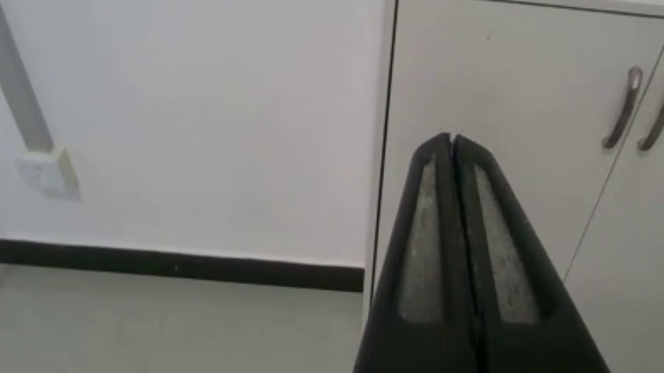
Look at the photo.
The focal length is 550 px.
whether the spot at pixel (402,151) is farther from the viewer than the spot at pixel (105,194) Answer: No
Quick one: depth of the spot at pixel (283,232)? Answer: 0.966 m
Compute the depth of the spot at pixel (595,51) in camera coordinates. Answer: 0.419 m
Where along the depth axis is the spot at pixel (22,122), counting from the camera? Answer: 0.854 m
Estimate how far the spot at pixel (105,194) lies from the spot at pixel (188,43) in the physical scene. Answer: 0.338 m
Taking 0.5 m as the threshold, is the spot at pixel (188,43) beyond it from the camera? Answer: Yes
